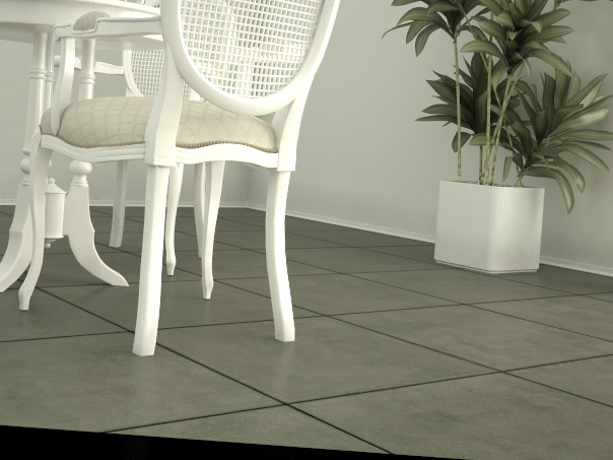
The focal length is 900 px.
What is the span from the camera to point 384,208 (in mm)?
4996

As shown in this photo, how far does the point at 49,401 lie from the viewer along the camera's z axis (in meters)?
1.60

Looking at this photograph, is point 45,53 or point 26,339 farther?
point 45,53

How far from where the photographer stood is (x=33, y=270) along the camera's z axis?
7.49ft

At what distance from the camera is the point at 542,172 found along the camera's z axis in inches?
153

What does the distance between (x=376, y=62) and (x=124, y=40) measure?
104 inches

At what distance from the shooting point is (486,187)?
145 inches

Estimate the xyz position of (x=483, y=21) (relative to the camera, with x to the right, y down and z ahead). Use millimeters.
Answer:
(688, -807, 3460)

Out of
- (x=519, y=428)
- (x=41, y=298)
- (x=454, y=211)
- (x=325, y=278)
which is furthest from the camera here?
(x=454, y=211)

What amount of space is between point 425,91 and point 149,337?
3.10 m

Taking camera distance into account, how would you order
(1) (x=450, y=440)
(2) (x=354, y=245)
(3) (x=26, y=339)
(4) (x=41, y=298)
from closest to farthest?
(1) (x=450, y=440)
(3) (x=26, y=339)
(4) (x=41, y=298)
(2) (x=354, y=245)

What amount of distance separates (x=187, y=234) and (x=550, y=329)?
2052 millimetres

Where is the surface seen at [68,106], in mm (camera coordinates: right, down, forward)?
(-588, -304, 2169)

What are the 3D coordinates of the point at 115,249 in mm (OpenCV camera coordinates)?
(-759, 77, 3542)

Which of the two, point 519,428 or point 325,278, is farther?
point 325,278

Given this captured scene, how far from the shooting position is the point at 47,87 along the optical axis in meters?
2.70

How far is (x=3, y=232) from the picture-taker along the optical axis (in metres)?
3.79

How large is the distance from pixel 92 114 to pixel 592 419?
126 centimetres

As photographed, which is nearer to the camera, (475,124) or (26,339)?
(26,339)

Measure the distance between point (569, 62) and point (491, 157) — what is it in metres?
0.61

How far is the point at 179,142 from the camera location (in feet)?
6.52

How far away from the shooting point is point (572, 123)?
3.82 m

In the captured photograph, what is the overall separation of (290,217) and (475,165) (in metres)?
1.39
